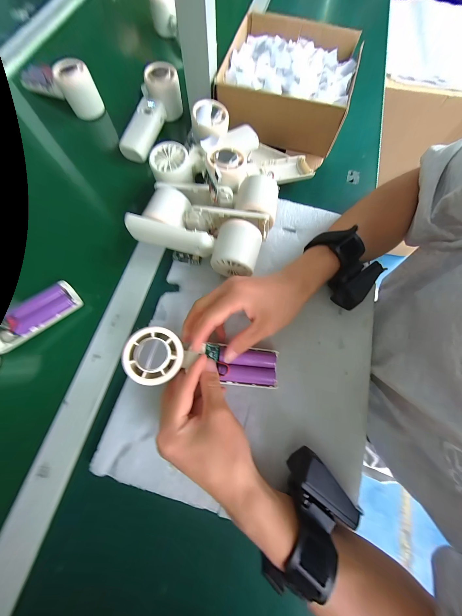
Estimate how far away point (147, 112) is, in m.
0.325
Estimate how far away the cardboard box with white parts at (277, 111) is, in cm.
36.1
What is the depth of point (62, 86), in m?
0.340
